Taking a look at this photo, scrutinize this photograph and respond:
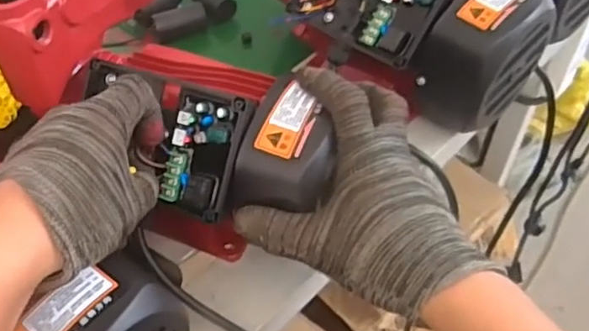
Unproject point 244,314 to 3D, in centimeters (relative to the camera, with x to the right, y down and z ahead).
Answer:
(-3.8, 10.7, 44.2)

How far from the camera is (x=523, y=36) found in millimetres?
473

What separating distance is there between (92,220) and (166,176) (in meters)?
0.113

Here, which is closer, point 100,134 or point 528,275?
point 100,134

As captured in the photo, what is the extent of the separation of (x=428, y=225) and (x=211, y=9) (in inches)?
14.70

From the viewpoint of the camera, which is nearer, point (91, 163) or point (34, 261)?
point (34, 261)

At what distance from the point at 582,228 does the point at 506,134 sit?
307 millimetres

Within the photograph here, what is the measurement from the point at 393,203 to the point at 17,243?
0.693ft

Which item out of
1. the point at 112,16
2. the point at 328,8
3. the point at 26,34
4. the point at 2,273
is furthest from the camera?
the point at 328,8

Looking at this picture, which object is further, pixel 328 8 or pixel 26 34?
pixel 328 8

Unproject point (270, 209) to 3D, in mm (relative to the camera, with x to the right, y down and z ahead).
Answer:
(-17, 28, 389)

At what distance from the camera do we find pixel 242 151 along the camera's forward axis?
15.24 inches

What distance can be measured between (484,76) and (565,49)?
1.788ft

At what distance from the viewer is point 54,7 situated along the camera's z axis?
367 millimetres

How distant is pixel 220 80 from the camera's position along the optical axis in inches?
16.74

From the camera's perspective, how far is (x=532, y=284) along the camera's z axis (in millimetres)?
1279

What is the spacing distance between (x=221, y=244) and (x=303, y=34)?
0.745 ft

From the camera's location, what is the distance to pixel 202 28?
2.079 ft

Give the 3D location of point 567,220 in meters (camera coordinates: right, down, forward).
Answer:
(0.538, 0.104, 1.320)

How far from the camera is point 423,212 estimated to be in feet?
1.207

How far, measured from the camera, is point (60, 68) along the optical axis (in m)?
0.397

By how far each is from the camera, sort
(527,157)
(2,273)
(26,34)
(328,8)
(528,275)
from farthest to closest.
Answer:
(527,157) > (528,275) > (328,8) > (26,34) > (2,273)

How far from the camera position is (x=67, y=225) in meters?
0.271
